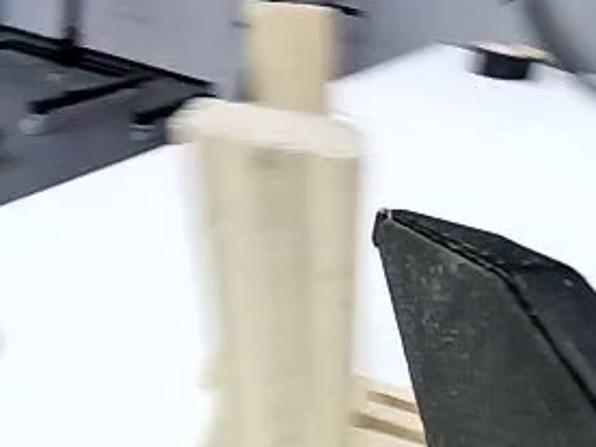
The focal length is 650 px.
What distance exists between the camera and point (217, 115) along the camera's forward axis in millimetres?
135

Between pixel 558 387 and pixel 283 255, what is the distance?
81 millimetres

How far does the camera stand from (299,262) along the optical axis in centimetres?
14.6

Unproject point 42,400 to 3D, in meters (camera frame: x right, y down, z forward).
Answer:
(-0.144, 0.101, 0.359)

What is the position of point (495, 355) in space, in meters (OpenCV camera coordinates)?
(0.020, 0.014, 0.076)

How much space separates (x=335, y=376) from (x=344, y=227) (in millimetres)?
45

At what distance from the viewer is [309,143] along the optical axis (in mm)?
132

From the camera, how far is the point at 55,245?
1.636 feet

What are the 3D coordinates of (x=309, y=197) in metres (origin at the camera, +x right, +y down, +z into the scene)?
(0.002, -0.005, 0.137)

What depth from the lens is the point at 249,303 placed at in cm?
15.3

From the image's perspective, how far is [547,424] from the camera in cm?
7.0

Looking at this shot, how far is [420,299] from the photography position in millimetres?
92

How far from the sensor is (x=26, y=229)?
509mm

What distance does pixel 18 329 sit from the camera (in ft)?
1.330
